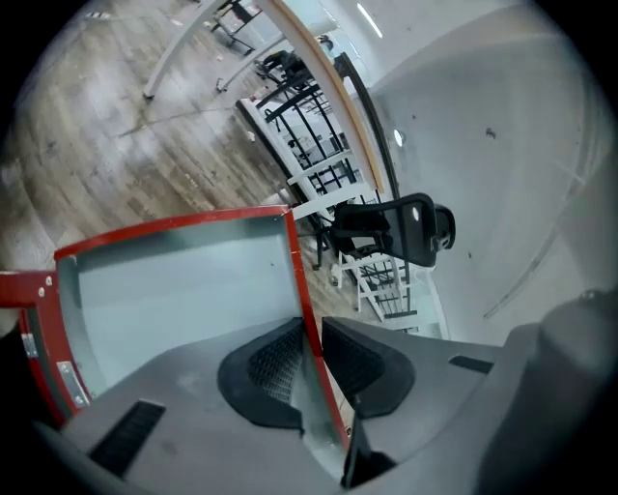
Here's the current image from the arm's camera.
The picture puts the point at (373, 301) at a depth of 3.37 metres.
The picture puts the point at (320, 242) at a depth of 1.38 metres.
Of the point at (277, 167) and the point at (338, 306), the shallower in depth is the point at (277, 167).
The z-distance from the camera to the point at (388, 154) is 1.18 metres.
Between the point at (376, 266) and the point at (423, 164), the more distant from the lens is the point at (423, 164).
